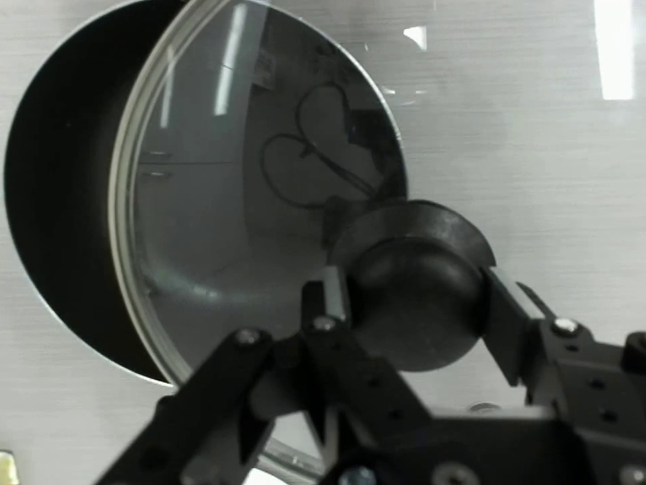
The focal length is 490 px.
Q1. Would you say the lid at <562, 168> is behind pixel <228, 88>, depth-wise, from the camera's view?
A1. Yes

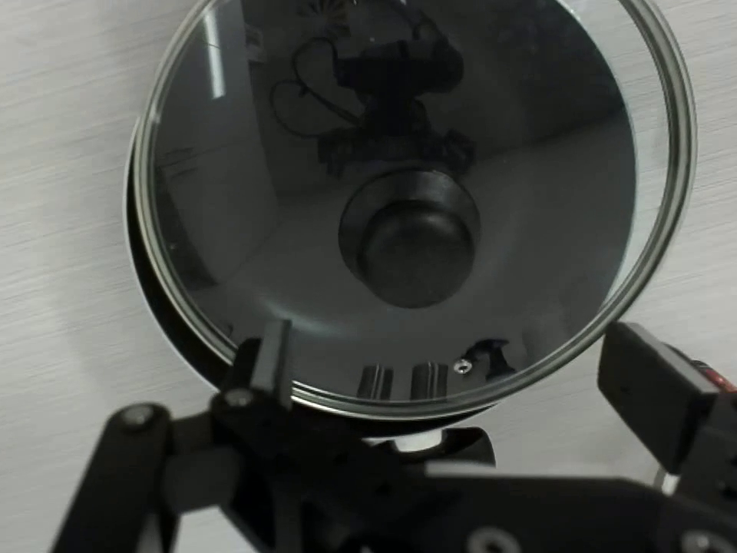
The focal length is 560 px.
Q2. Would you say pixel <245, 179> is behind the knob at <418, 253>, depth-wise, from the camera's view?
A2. Yes

